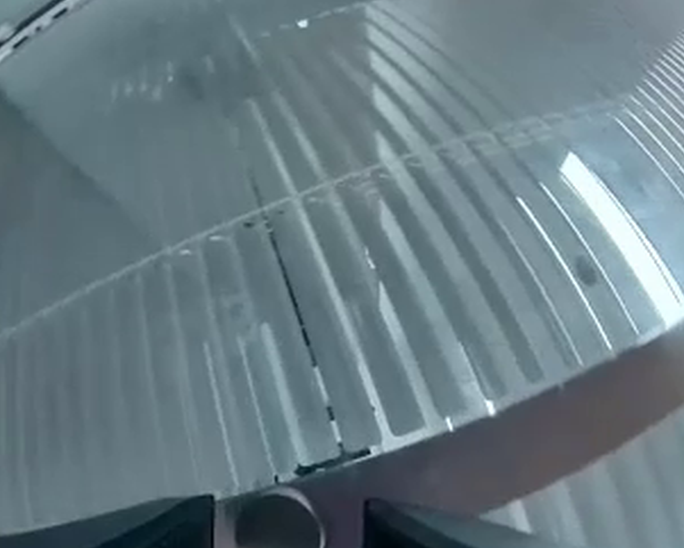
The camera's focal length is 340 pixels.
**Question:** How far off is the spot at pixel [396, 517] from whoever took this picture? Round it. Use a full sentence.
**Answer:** In camera coordinates, the spot at pixel [396, 517] has a depth of 7 cm.

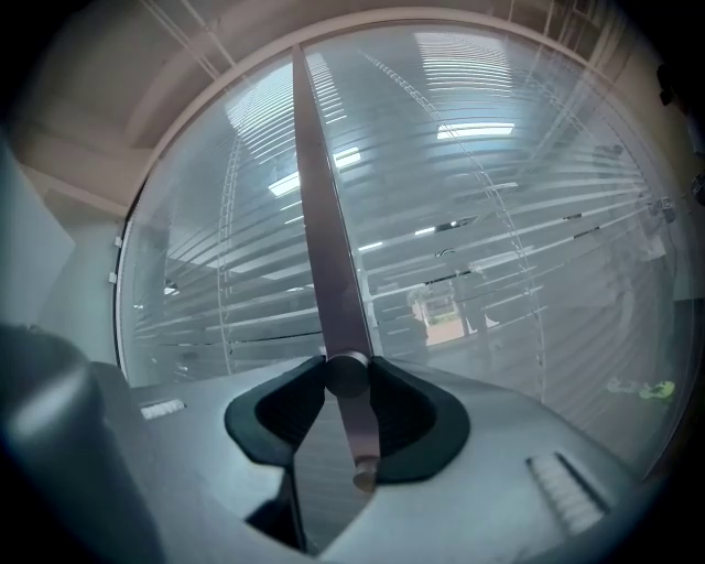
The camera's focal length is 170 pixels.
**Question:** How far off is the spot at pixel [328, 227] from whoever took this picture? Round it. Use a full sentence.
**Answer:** In camera coordinates, the spot at pixel [328, 227] has a depth of 11 cm.

